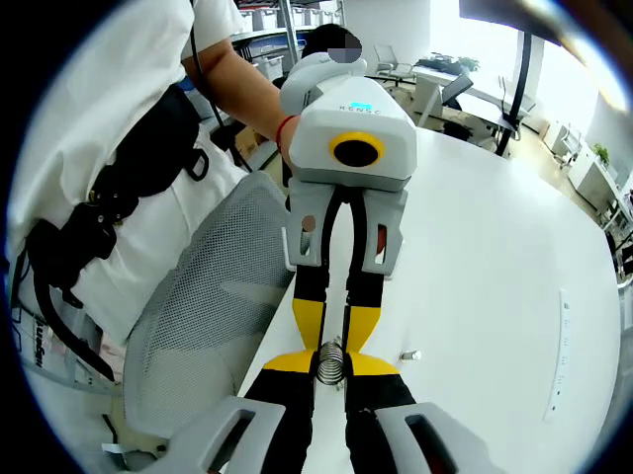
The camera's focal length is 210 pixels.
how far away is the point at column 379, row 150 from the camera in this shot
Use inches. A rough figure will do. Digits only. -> 4
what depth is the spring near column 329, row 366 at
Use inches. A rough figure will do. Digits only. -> 4
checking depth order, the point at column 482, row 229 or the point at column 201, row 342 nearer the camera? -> point at column 201, row 342
